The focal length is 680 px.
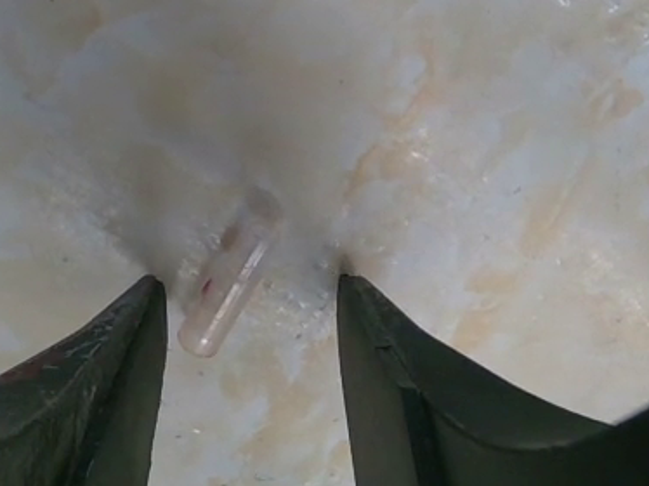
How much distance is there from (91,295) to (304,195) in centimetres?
5.3

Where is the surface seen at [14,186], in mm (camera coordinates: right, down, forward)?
(-62, -11, 132)

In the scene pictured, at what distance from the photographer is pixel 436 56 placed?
0.125m

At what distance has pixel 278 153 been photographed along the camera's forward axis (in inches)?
5.25

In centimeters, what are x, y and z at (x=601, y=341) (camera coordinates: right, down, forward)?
(6.6, 2.3, 16.9)

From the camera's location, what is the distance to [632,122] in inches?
5.38

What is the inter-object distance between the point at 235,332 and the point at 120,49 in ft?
0.229

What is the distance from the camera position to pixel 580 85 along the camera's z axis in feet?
0.431

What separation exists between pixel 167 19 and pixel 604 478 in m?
0.100

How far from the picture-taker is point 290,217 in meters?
0.142

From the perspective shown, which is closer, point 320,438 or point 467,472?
point 467,472

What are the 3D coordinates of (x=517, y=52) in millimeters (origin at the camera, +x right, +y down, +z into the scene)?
(36, -35, 126)

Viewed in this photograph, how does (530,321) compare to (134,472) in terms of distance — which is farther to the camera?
(530,321)

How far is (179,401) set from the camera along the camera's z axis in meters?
0.169

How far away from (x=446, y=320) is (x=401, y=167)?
0.042m

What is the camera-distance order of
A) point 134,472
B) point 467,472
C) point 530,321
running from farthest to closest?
1. point 530,321
2. point 134,472
3. point 467,472

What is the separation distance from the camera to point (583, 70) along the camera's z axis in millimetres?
130

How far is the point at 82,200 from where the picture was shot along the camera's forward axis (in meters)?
0.135

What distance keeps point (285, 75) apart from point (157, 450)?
0.107 meters

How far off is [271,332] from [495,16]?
8.3cm

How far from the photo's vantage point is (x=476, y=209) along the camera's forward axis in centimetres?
14.5

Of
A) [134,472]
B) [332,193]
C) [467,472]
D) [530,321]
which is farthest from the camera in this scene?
[530,321]
